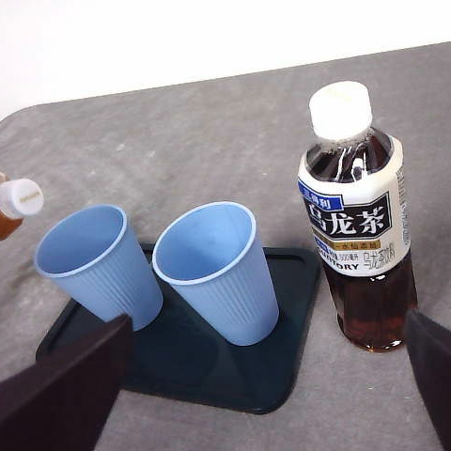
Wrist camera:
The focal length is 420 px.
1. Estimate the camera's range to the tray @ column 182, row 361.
37.2 cm
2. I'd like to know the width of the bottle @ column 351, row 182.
5.6 cm
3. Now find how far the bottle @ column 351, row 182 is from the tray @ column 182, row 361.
23.9 cm
